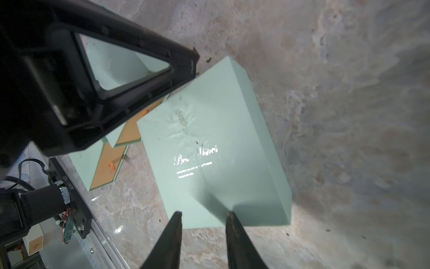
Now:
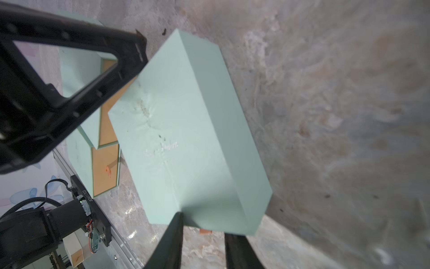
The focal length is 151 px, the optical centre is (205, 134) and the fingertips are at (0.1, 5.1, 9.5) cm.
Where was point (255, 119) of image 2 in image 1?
[281, 158]
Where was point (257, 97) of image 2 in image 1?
[287, 142]
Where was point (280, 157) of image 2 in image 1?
[295, 193]
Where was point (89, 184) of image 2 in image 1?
[89, 176]
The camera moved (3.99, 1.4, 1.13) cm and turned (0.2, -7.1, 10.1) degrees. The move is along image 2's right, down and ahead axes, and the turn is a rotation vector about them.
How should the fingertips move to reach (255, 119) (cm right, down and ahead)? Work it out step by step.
Same point in image 1: (281, 158)
Lens distortion: small
Without the rotation = (281, 158) rotated by (-0.2, 7.1, -10.1) degrees = (310, 144)
Parallax in x = 310 - 255 = 55 px
Pixels from centre = 310 - 205 = 105 px
Depth = (focal length · move right - pixels from centre · move ahead) / parallax = (151 · 3.99 - 105 · 1.13) / 55 = (602.49 - 118.65) / 55 = 483.84 / 55 = 8.8 cm
Right of the camera = (x - centre x) · depth / focal length = (255 - 205) · 8.8 / 151 = 2.9 cm
Down from the camera = (y - centre y) · depth / focal length = (119 - 134) · 8.8 / 151 = -0.9 cm
Offset = (right, down, depth) - fingertips = (2.9, -0.9, 8.8) - (0.1, 5.1, 9.5) = (2.8, -6.0, -0.7) cm
Between the fingers? no
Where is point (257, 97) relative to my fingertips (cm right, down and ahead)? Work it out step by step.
Same point in image 1: (287, 142)
Lens distortion: small
Without the rotation = (287, 142) rotated by (-0.2, 7.1, -10.1) degrees = (313, 126)
Parallax in x = 313 - 257 = 56 px
Pixels from centre = 313 - 205 = 108 px
Depth = (focal length · move right - pixels from centre · move ahead) / parallax = (151 · 3.99 - 108 · 1.13) / 56 = (602.49 - 122.04) / 56 = 480.45 / 56 = 8.6 cm
Right of the camera = (x - centre x) · depth / focal length = (257 - 205) · 8.6 / 151 = 3.0 cm
Down from the camera = (y - centre y) · depth / focal length = (97 - 134) · 8.6 / 151 = -2.1 cm
Offset = (right, down, depth) - fingertips = (3.0, -2.1, 8.6) - (0.1, 5.1, 9.5) = (2.9, -7.2, -0.9) cm
Between the fingers? no
